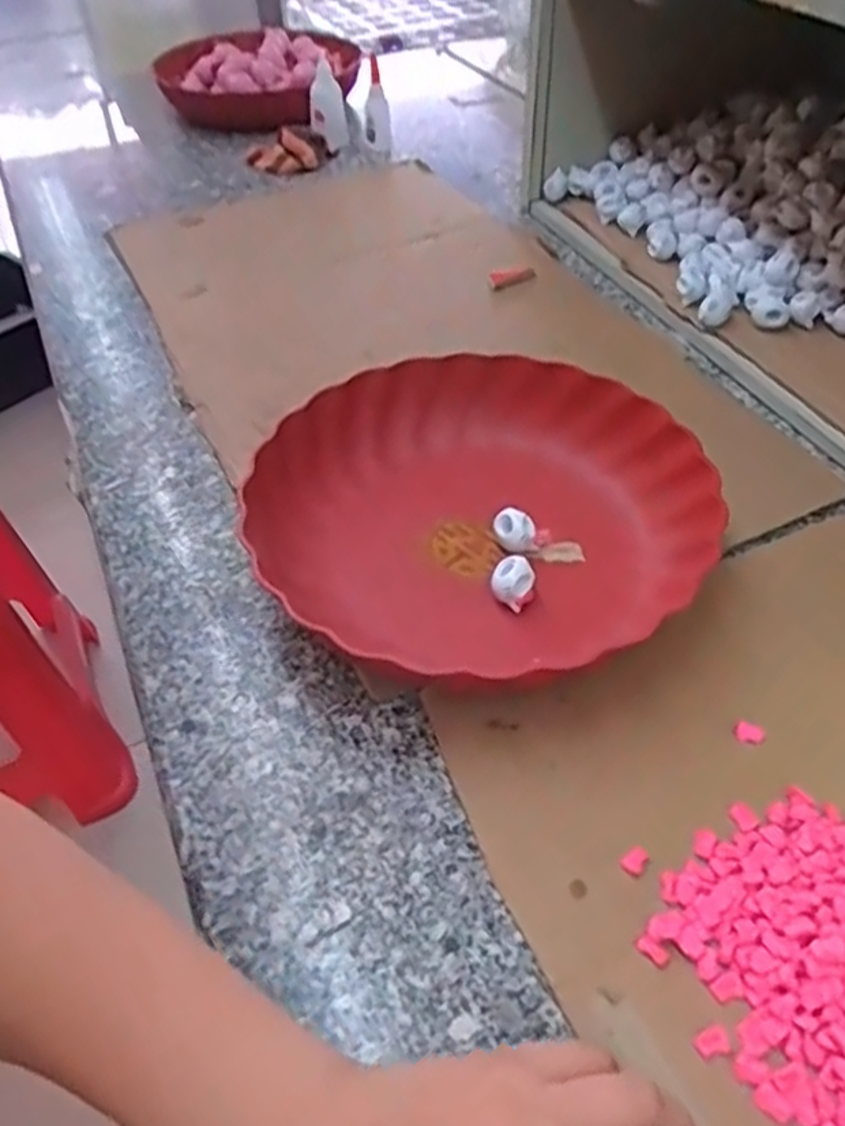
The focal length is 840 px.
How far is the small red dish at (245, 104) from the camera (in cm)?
103.9
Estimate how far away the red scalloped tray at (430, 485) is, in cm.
46.5
